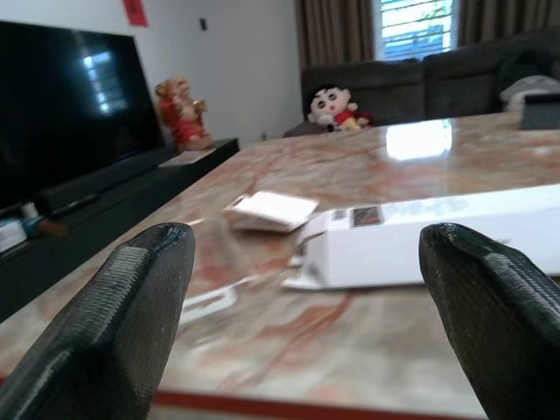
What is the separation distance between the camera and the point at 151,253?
0.074m

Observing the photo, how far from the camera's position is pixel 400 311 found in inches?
10.70

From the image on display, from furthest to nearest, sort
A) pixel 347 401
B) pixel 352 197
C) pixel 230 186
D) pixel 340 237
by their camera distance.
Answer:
pixel 230 186, pixel 352 197, pixel 340 237, pixel 347 401

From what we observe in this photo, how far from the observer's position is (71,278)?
41.5 centimetres

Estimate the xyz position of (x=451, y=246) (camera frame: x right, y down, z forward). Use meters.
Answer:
(0.040, 0.009, 0.083)

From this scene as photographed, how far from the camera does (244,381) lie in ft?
0.771

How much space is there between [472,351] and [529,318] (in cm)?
2.1

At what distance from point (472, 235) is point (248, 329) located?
229 millimetres

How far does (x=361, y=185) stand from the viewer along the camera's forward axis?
0.538m

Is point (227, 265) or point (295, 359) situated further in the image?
point (227, 265)

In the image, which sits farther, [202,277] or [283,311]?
[202,277]

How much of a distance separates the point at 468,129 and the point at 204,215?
597 millimetres

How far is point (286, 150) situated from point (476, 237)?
81.0 centimetres

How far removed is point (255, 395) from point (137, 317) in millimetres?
187

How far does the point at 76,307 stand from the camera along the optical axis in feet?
0.198

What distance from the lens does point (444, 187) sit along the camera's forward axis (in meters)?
0.480

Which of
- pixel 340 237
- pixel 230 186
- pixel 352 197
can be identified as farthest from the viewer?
pixel 230 186

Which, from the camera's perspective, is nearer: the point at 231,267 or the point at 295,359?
the point at 295,359

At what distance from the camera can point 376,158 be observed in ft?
2.185

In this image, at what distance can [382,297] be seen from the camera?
291 mm

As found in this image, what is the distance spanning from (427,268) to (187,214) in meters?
0.493

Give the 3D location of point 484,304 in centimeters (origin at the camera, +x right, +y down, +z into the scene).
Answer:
(4.0, 1.9, 7.0)

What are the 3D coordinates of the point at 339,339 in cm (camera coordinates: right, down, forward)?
(4.1, 9.4, 25.5)
